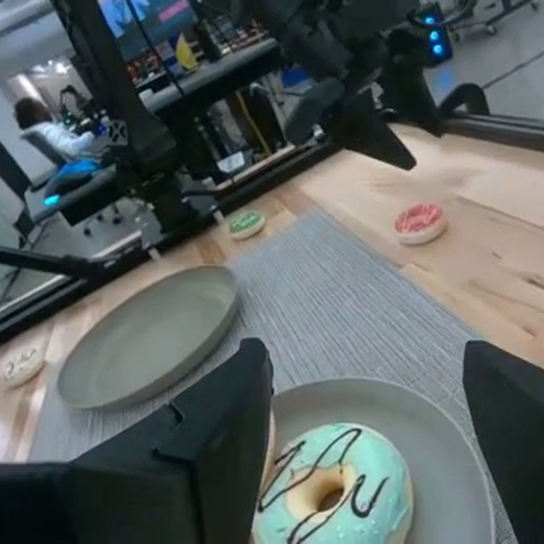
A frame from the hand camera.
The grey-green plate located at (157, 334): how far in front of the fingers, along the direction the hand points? about 0.346 meters
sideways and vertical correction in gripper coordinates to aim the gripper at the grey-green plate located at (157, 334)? left 0.177 meters, down 0.175 meters
